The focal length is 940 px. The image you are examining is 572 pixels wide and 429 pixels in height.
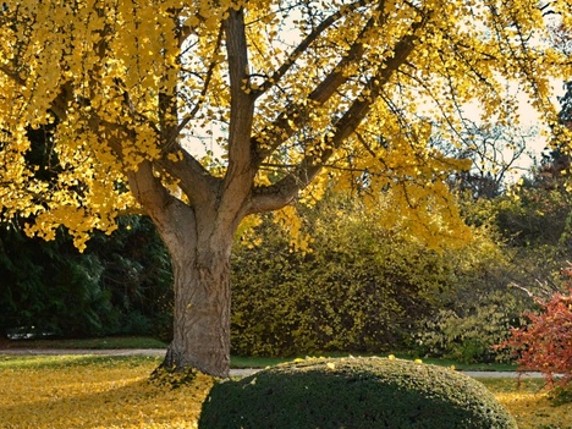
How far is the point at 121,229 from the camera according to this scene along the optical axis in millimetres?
24793

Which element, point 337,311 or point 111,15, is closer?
point 111,15

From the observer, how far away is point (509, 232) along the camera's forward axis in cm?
2387

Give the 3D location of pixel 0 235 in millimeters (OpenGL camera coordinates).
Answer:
(-6723, -492, -22354)

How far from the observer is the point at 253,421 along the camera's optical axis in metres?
5.77

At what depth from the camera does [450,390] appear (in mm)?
5876

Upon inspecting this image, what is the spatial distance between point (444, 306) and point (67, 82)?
10.4 meters

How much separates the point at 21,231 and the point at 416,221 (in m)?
13.4

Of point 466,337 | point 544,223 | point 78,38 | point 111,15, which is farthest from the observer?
point 544,223

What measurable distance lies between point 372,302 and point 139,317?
9308 mm

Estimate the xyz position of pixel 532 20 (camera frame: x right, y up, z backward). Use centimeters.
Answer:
(265, 209, -1017)

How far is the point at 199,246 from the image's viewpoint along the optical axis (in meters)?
11.9

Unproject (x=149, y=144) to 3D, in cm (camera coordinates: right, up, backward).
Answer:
(-138, 71, -963)

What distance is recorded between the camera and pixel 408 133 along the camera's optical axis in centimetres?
1172

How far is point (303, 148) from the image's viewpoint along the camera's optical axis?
475 inches

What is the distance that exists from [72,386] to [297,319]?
698cm

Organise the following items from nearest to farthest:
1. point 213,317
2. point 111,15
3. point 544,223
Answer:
point 111,15 → point 213,317 → point 544,223

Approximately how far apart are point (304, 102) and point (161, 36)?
9.00ft

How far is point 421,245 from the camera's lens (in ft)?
63.2

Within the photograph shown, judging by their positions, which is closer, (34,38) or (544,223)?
(34,38)

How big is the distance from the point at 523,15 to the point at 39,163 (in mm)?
14127

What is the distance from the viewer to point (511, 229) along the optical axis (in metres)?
24.4
